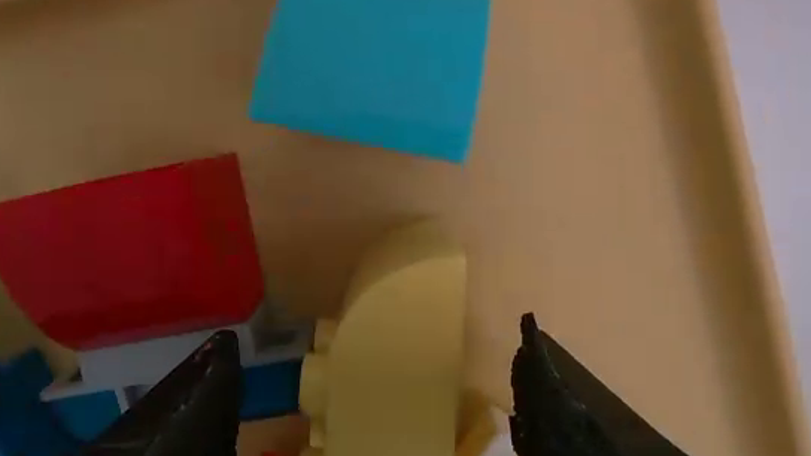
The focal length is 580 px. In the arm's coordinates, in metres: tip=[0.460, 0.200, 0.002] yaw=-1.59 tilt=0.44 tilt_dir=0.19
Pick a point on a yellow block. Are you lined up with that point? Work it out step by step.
Yellow block: pixel (397, 401)
Spot straight below the gripper: (375, 364)
Offset right in the picture ≈ 0.004 m
Offset up in the picture ≈ -0.004 m
Picture right, in the arm's axes = (cos(yaw), sin(yaw)) = (cos(-1.59), sin(-1.59)) = (-0.019, -1.000)
Picture up, in the arm's axes = (-sin(yaw), cos(yaw)) = (1.000, -0.019)
Move = offset right * picture right + offset up * picture up = 0.004 * (-0.019, -1.000) + (-0.004) * (1.000, -0.019) = (-0.004, -0.004) m
Target = tip + move = (0.460, 0.200) + (-0.004, -0.004) = (0.456, 0.196) m
Length of the move = sqrt((-0.004)^2 + (-0.004)^2) = 0.006 m
Lined up (within 0.02 m)? 0.006 < 0.02, so yes
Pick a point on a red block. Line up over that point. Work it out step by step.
Red block: pixel (128, 245)
Spot straight below the gripper: (375, 364)
Offset right in the picture ≈ -0.038 m
Offset up in the picture ≈ 0.020 m
Picture right, in the arm's axes = (cos(yaw), sin(yaw)) = (cos(-1.59), sin(-1.59)) = (-0.019, -1.000)
Picture up, in the arm's axes = (-sin(yaw), cos(yaw)) = (1.000, -0.019)
Move = offset right * picture right + offset up * picture up = -0.038 * (-0.019, -1.000) + 0.020 * (1.000, -0.019) = (0.021, 0.038) m
Target = tip + move = (0.460, 0.200) + (0.021, 0.038) = (0.481, 0.238) m
Length of the move = sqrt(0.021^2 + 0.038^2) = 0.043 m
Lined up before moving (within 0.02 m)? 0.043 >= 0.02, so no
